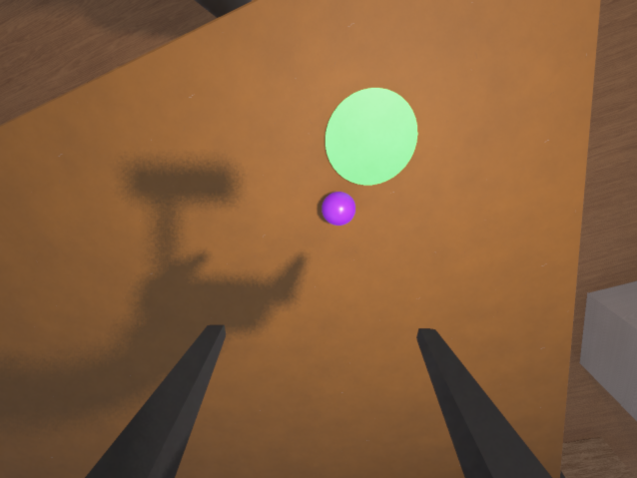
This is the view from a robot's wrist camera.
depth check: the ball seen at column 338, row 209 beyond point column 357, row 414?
no
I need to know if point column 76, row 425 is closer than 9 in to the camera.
no
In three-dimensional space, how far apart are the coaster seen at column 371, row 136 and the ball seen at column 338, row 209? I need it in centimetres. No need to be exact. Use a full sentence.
The vector from the coaster seen at column 371, row 136 to the ball seen at column 338, row 209 has a length of 9 cm.
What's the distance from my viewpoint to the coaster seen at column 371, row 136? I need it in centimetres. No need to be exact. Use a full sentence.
From where the picture was taken, the coaster seen at column 371, row 136 is about 30 cm away.
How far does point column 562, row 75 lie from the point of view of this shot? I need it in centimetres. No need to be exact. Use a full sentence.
Point column 562, row 75 has a depth from the camera of 28 cm.
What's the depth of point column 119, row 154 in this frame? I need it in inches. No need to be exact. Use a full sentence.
Measured from the camera, point column 119, row 154 is 12 in away.
